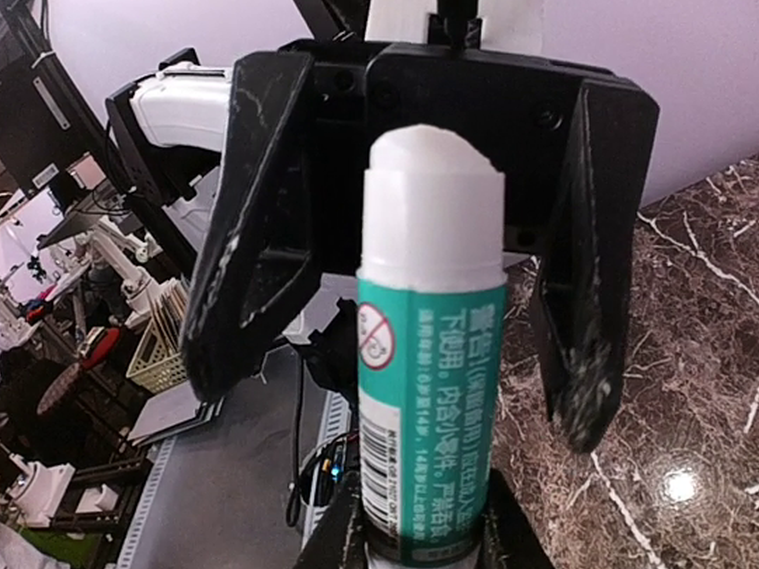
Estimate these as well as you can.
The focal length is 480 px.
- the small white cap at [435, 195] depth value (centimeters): 6
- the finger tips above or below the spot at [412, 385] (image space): below
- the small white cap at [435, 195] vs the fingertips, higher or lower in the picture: higher
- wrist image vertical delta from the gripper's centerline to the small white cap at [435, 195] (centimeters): 7 up
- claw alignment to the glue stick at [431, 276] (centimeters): 0 to the right, 6 up
